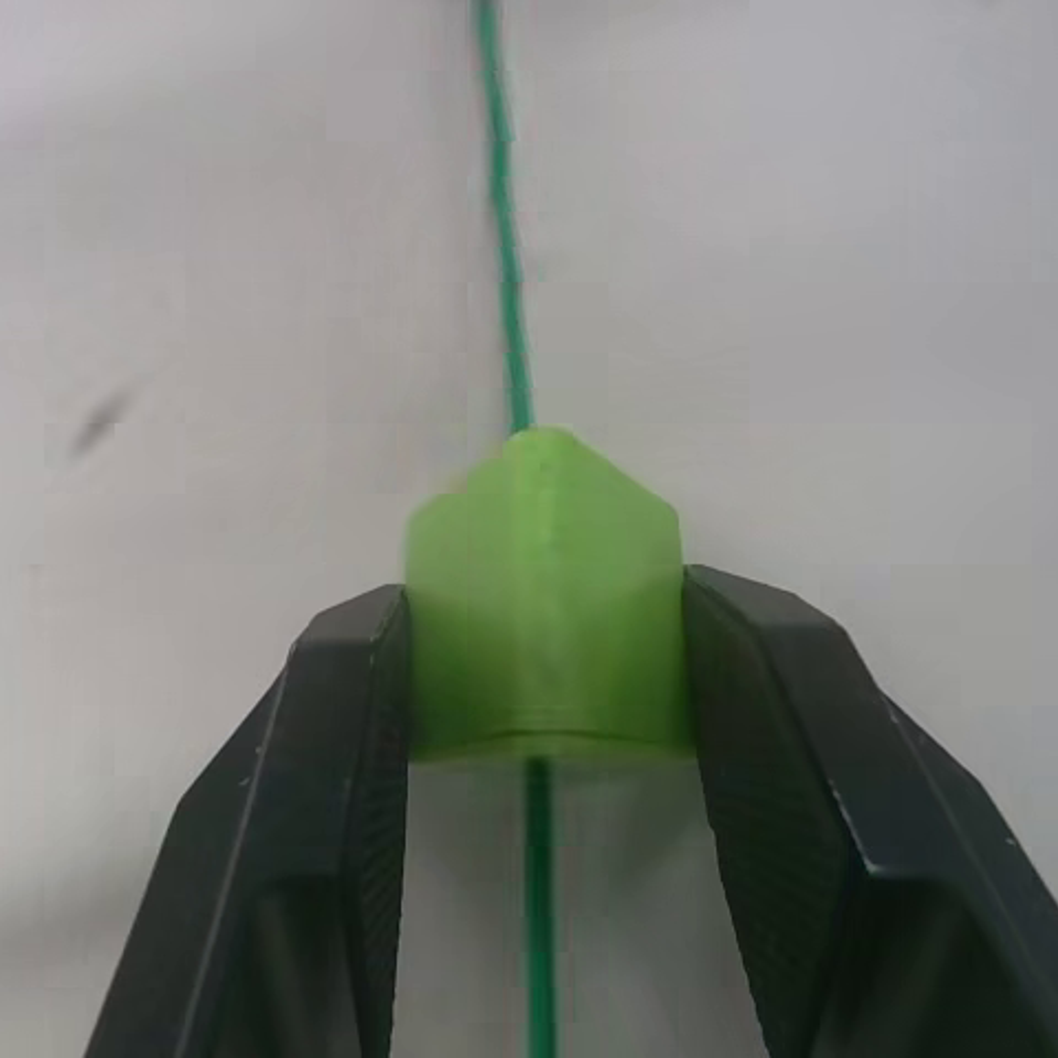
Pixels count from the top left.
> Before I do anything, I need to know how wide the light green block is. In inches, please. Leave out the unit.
1.1
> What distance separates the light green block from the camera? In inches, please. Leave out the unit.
3.2
